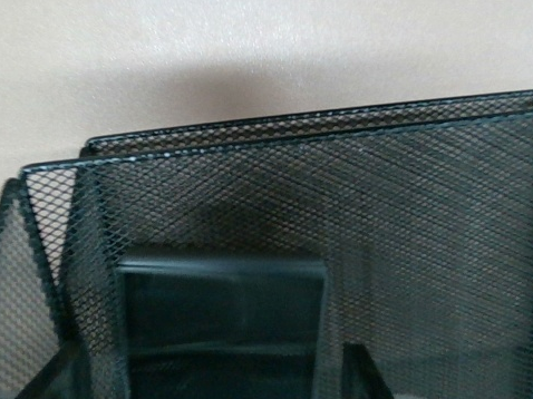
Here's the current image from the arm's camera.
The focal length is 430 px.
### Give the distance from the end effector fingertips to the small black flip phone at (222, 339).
approx 0.2 inches

